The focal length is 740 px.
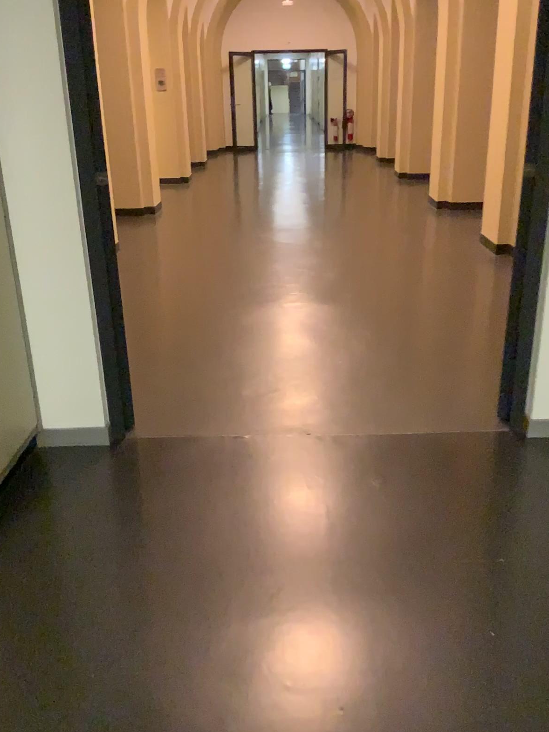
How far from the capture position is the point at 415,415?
3.38m

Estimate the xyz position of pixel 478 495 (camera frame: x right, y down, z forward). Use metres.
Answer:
(0.75, 0.48, 2.69)

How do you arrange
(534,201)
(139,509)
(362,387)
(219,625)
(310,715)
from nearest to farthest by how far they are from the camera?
(310,715) → (219,625) → (139,509) → (534,201) → (362,387)

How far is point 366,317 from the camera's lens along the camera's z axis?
476cm

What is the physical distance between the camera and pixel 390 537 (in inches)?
96.7

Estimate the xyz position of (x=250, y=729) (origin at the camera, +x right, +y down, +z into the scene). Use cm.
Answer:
(-6, 85, 172)

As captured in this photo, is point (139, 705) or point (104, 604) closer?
point (139, 705)

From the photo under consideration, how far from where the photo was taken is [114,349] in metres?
3.09

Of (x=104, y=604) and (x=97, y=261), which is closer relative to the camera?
(x=104, y=604)

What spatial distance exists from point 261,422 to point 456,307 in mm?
2121

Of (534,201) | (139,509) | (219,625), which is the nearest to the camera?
(219,625)

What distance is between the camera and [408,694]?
1809mm

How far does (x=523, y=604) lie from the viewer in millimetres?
2110

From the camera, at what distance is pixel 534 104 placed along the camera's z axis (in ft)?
9.14

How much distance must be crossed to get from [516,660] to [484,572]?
377mm

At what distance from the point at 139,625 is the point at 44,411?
1309mm

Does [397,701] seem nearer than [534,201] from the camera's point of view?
Yes

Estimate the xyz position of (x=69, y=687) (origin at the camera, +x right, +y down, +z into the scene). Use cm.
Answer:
(-52, 81, 187)

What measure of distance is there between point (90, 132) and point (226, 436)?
134 centimetres

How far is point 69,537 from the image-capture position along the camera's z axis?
2.50 metres

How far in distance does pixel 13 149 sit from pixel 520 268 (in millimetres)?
2039

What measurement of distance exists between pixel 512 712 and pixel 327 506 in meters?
1.04

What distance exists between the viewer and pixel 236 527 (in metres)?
2.54
